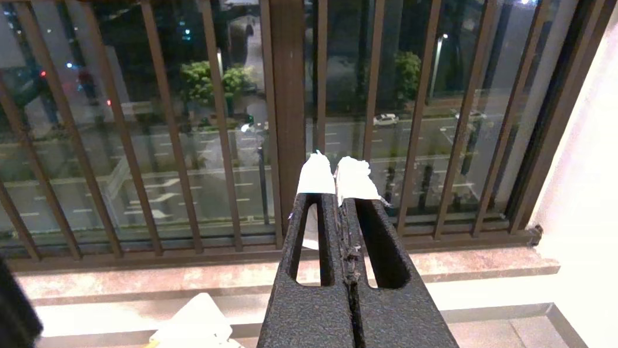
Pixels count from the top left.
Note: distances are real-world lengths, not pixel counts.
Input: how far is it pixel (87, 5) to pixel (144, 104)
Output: 242 mm
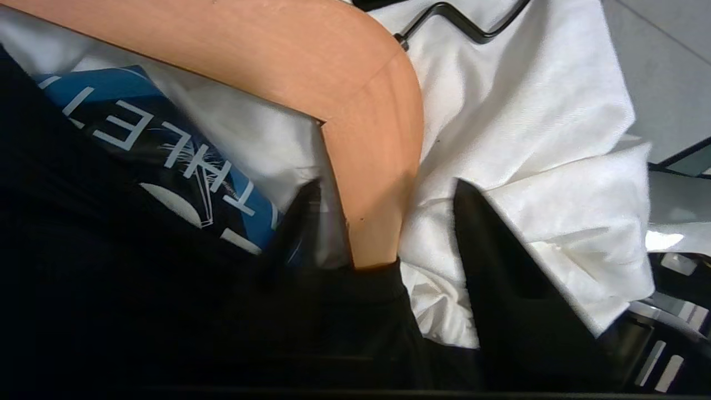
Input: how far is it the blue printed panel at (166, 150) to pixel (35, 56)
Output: 57 mm
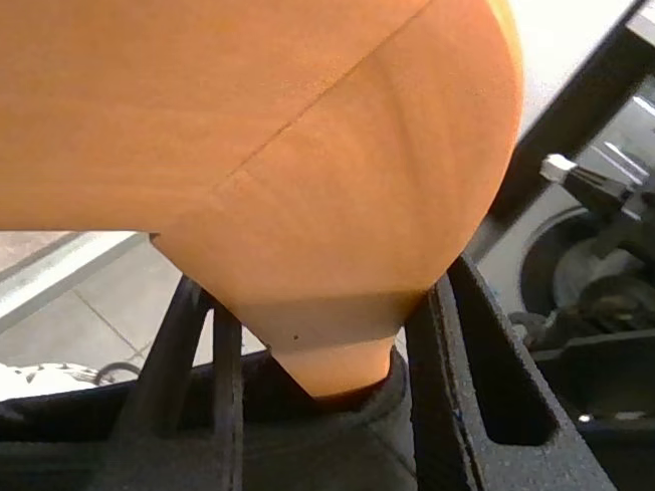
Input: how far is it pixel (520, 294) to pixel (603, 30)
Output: 647 mm
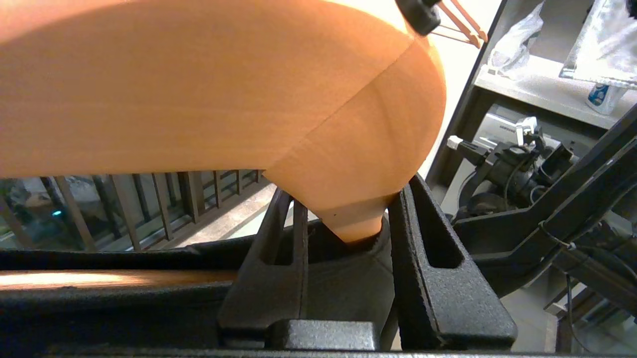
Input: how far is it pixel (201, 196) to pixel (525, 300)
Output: 1605 mm
